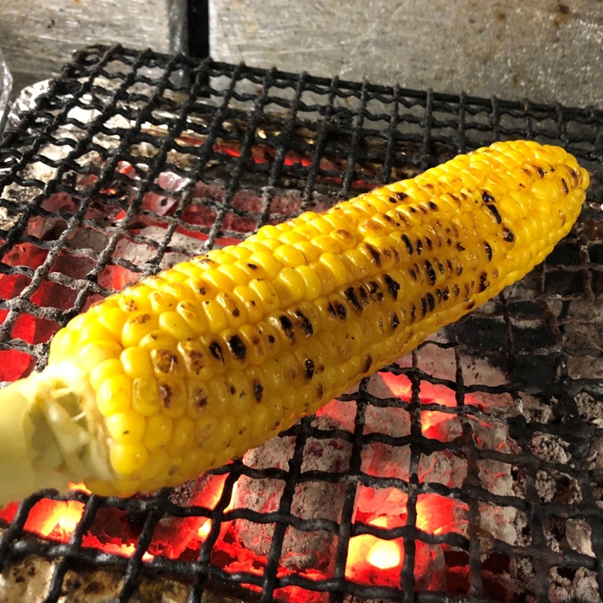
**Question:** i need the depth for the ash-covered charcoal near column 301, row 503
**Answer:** Maybe 0.33 meters.

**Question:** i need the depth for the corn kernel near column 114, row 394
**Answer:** Maybe 0.22 meters.

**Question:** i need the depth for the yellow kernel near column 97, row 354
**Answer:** Maybe 0.22 meters.

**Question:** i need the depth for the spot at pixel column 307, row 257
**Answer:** Maybe 0.26 meters.

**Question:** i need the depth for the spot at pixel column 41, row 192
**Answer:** Maybe 0.36 meters.

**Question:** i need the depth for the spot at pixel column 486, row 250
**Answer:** Maybe 0.29 meters.

